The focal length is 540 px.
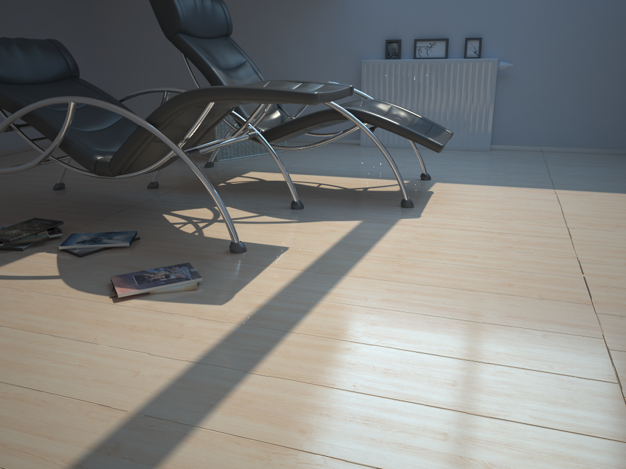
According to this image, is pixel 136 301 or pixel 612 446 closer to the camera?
pixel 612 446

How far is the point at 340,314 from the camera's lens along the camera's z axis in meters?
1.83

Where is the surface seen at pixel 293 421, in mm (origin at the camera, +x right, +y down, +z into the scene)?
(-46, 446, 1294)

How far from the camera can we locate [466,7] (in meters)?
4.70

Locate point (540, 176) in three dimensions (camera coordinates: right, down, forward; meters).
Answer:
(1.62, -0.42, 3.87)

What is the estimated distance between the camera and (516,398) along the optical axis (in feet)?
4.49

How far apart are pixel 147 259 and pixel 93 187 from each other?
5.26 ft

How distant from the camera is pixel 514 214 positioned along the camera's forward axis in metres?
2.94

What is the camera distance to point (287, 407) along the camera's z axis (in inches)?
52.9

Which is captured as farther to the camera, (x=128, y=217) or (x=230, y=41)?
(x=230, y=41)

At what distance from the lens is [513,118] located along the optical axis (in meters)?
4.85

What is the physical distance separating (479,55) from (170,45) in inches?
124

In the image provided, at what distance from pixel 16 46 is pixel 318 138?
3040 mm

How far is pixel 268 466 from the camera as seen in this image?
1.15 metres

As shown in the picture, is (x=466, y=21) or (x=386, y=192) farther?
(x=466, y=21)

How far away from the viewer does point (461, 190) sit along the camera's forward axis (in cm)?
348

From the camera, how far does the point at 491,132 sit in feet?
15.8

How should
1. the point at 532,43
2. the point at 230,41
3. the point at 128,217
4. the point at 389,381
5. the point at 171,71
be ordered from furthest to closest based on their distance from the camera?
1. the point at 171,71
2. the point at 532,43
3. the point at 230,41
4. the point at 128,217
5. the point at 389,381

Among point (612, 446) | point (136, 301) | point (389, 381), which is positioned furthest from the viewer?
point (136, 301)

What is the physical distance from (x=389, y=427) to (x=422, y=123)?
254 centimetres

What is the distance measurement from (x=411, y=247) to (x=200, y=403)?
1364 millimetres

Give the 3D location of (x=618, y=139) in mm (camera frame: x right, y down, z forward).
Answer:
(2612, -811, 4627)

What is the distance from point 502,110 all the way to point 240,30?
265 cm
